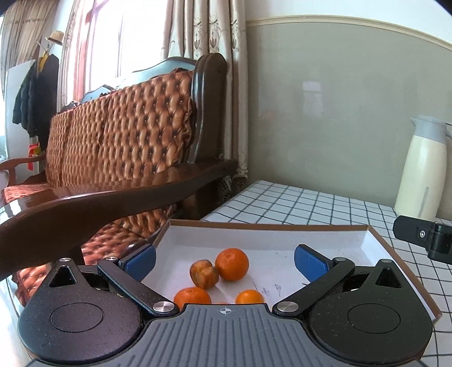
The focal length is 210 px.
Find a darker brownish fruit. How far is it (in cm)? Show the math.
Position in the image: (204, 273)
Opposite edges: (195, 261), (212, 287)
Span in the image = √((212 − 195)² + (287 − 261)²) = 31 px
Actual span ≈ 3.7 cm
Depth = focal length × actual span ÷ span in the image = 210 × 3.7 ÷ 31 = 25.1 cm
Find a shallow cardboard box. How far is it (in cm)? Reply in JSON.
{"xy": [375, 237], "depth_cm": 26.8}
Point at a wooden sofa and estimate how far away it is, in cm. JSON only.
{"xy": [127, 135], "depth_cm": 65.7}
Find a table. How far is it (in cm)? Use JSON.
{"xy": [310, 206], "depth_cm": 48.3}
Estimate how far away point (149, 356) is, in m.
0.04
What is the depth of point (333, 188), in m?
0.58
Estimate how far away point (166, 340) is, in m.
0.04
